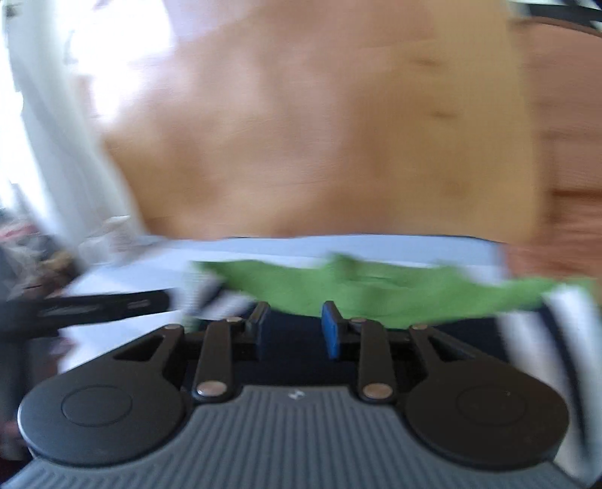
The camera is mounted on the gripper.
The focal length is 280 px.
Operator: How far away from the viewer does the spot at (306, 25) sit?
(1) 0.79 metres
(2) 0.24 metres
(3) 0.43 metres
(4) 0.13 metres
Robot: (2)
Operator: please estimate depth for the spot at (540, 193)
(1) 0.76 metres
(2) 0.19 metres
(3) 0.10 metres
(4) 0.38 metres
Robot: (2)
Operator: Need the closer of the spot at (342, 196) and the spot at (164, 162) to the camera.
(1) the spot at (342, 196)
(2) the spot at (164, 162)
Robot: (1)
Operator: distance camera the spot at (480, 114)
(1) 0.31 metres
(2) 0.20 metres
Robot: (2)
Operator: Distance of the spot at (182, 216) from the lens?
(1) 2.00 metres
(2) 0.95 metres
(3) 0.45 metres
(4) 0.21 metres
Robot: (3)
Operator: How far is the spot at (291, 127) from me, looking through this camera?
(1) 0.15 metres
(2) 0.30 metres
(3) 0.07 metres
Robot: (2)
